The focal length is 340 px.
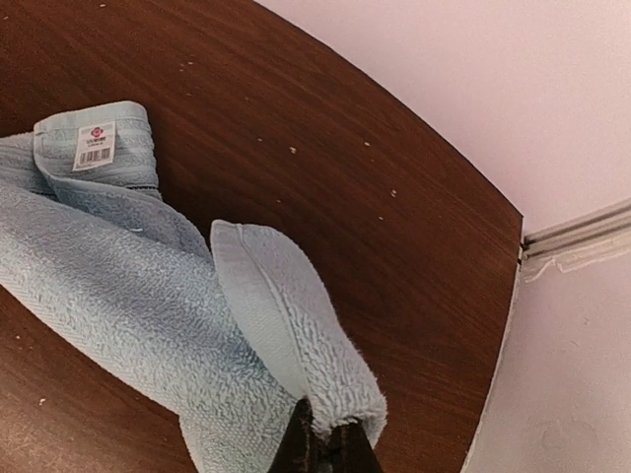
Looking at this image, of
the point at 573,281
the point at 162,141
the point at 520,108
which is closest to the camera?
the point at 162,141

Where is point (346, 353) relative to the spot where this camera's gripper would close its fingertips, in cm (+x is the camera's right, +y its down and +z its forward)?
(0.6, -1.8, 0.5)

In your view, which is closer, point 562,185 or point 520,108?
point 520,108

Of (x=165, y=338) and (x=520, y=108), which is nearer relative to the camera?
(x=165, y=338)

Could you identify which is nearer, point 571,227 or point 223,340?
point 223,340

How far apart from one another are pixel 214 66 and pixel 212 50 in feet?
0.076

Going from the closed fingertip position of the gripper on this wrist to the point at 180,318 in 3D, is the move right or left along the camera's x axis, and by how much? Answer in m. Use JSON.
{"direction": "left", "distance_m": 0.070}

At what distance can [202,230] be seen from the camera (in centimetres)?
24.7

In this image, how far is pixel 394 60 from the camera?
345 mm

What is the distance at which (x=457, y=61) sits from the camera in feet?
1.011

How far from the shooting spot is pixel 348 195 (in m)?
0.312

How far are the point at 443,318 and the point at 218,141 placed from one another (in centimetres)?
27.7

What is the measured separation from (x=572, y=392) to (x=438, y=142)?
35.2 centimetres

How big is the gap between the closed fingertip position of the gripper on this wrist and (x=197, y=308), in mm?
91

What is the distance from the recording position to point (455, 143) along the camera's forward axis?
0.400 m

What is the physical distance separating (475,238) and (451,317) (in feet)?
0.354

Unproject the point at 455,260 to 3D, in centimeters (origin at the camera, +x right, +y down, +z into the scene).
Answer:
(15.1, 2.9, 35.0)

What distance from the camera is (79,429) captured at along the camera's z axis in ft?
0.544

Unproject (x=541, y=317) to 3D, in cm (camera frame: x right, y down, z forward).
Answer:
(31.1, 11.7, 38.9)

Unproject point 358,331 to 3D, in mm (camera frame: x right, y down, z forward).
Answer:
(33, 84, 280)

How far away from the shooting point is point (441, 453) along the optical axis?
0.279m

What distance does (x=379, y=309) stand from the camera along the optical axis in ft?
0.962

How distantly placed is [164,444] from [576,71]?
1.608 feet

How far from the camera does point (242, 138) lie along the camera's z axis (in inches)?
11.11

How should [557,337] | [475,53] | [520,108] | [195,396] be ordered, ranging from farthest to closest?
[557,337] → [520,108] → [475,53] → [195,396]

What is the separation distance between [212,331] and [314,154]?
204 mm

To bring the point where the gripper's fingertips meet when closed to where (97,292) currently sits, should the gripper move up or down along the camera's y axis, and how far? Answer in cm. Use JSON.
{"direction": "up", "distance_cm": 2.6}
